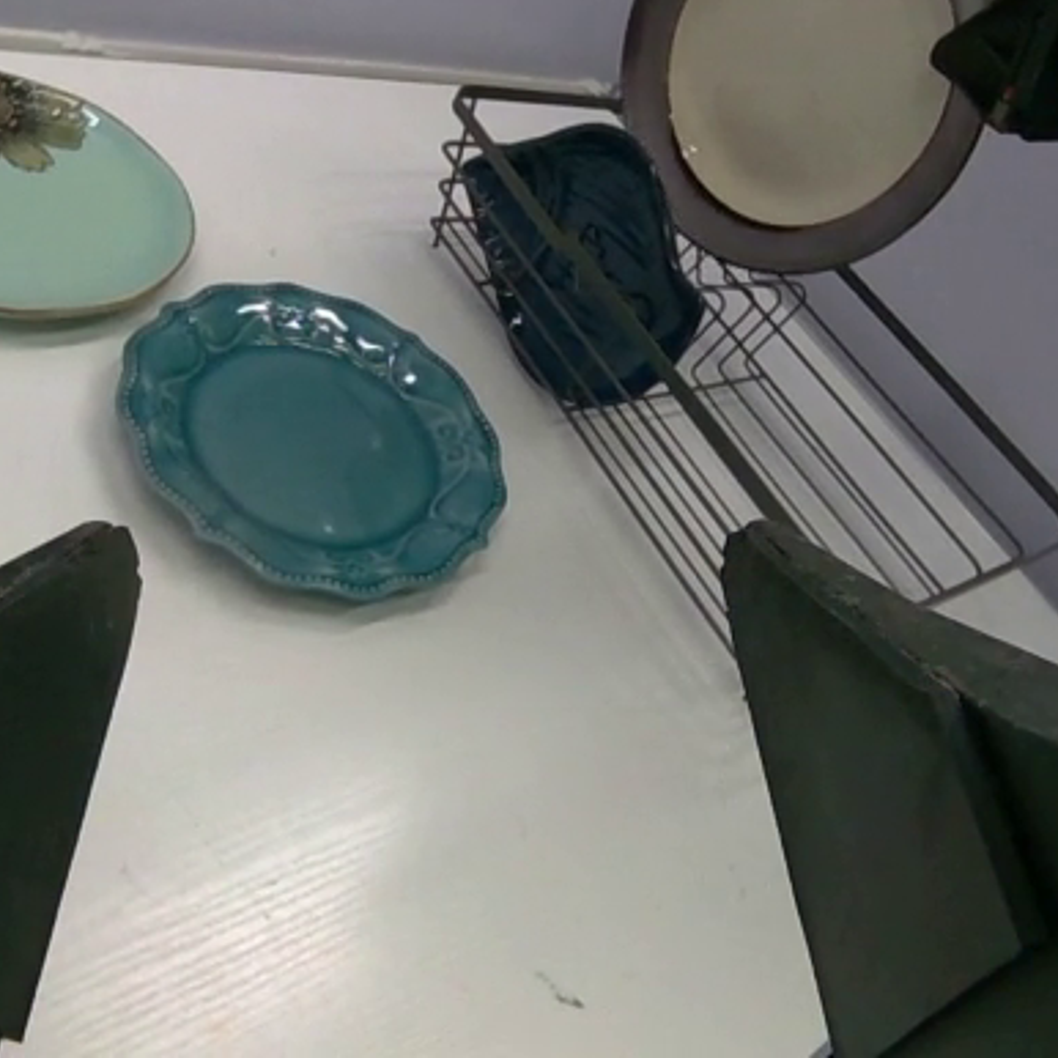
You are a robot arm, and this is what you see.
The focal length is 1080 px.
Input: Suppose the dark-blue leaf-shaped plate near (319, 448) gets flicked horizontally so it crosses the whole picture before leaving. Does it go left or right?
Output: right
Input: If the image centre were the origin and the x-axis pointed left, would the rack near (807, 412)'s x value be negative or positive?
Output: negative
